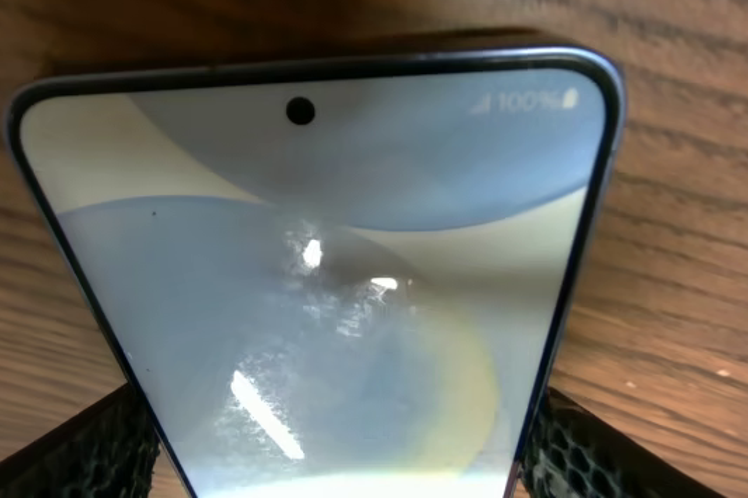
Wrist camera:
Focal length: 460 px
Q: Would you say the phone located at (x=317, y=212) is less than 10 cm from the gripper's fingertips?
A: yep
